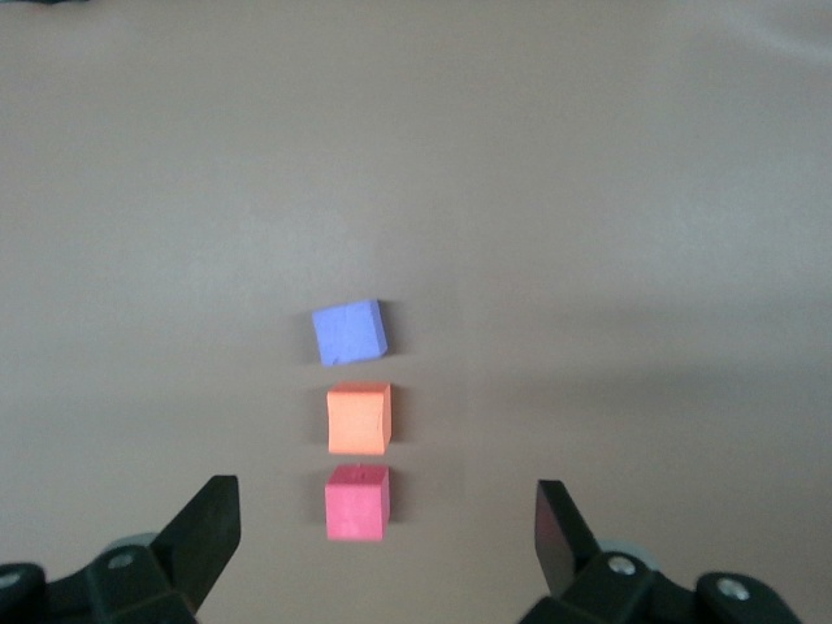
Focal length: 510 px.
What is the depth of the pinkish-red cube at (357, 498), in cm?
54.3
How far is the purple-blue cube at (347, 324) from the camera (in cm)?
52.8
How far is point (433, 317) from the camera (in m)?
0.569
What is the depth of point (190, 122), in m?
0.571
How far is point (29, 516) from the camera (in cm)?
61.8
